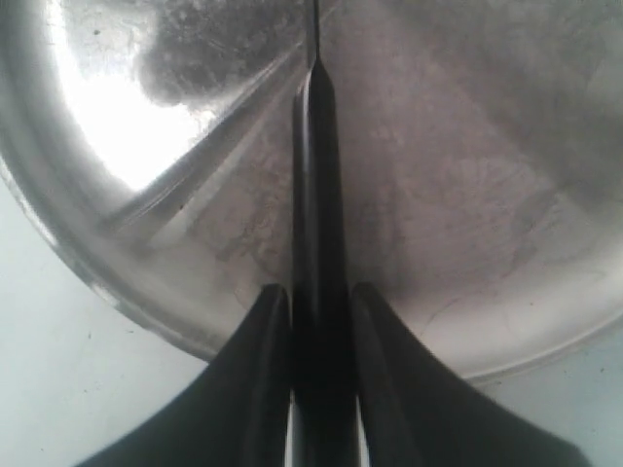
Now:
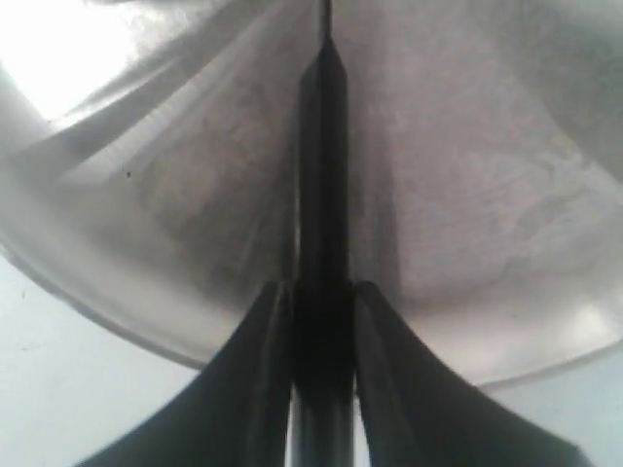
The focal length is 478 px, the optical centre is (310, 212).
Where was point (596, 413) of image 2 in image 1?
[600, 414]
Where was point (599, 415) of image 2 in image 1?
[604, 417]
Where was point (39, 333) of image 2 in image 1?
[100, 374]
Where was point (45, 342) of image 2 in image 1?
[104, 383]
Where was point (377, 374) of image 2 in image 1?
on the gripper
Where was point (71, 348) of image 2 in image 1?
[126, 387]
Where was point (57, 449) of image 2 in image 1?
out of view
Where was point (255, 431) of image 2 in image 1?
on the gripper
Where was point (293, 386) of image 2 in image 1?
on the gripper
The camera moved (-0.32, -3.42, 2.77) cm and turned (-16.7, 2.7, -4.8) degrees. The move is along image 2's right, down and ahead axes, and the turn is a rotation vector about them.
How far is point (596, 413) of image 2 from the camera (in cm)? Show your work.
Match in image 1: (600, 414)
Lens distortion: small
Corrected for the turn = (600, 414) rotated by (16.7, -2.7, 4.8) degrees = (539, 281)
Parallax in y = 281 − 413 = -132 px
Pixels from centre = 281 − 212 = 69 px
Depth = (focal length × move down − pixels from centre × move ahead) ÷ parallax = (478 × (-3.42) − 69 × 2.77) ÷ (-132) = (-1634.76 − 191.13) ÷ (-132) = -1825.89 ÷ (-132) = 13.8 cm
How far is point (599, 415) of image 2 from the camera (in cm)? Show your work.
Match in image 1: (604, 417)
Lens distortion: small
Corrected for the turn = (604, 417) rotated by (16.7, -2.7, 4.8) degrees = (541, 284)
Parallax in y = 284 − 415 = -131 px
Pixels from centre = 284 − 212 = 72 px
Depth = (focal length × move down − pixels from centre × move ahead) ÷ parallax = (478 × (-3.42) − 72 × 2.77) ÷ (-131) = (-1634.76 − 199.44) ÷ (-131) = -1834.2 ÷ (-131) = 14.0 cm
